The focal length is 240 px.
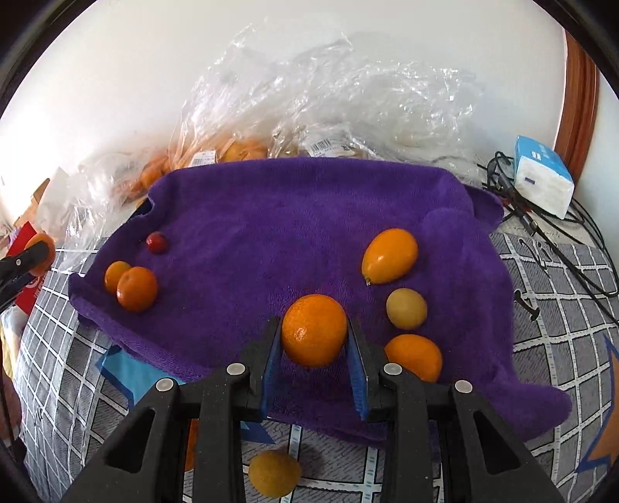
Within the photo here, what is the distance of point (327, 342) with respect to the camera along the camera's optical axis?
0.100 m

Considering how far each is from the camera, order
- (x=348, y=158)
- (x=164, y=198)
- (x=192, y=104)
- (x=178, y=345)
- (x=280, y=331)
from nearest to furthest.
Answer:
1. (x=280, y=331)
2. (x=178, y=345)
3. (x=348, y=158)
4. (x=164, y=198)
5. (x=192, y=104)

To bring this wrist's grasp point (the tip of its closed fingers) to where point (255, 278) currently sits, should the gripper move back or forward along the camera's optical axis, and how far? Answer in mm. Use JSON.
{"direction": "forward", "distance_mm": 43}

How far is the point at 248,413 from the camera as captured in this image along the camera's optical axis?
6.4 centimetres

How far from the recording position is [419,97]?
0.209m

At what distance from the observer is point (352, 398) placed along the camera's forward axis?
4.41 inches

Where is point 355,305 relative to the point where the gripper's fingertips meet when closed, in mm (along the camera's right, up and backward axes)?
(25, 10, -19)

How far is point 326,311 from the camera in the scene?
105 mm

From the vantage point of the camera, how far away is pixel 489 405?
51mm

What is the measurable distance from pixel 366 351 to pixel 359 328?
0.017 m

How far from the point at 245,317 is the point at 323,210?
116 millimetres

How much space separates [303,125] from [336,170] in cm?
10.0

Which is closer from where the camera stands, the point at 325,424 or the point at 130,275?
the point at 325,424

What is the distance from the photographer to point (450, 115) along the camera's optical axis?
8.58 inches

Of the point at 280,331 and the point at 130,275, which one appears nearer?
the point at 280,331

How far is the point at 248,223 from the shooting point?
21.4 centimetres

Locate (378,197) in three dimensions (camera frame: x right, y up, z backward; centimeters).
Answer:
(6.0, 6.2, -21.1)

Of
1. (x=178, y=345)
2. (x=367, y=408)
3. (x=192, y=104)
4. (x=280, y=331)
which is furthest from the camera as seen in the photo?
(x=192, y=104)

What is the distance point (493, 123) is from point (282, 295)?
423mm

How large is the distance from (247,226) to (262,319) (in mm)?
97

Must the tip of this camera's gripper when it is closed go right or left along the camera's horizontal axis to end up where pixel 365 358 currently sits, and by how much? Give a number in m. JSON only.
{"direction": "right", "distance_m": 0.018}

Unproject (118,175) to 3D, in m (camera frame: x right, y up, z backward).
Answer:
(-0.313, 0.142, -0.267)

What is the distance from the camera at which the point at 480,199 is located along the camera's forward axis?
7.08 inches

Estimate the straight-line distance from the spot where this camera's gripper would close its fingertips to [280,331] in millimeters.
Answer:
29

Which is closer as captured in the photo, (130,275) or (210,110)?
(130,275)

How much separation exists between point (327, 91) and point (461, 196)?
21.6 cm

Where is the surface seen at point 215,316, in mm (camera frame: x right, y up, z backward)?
(-70, -37, -155)
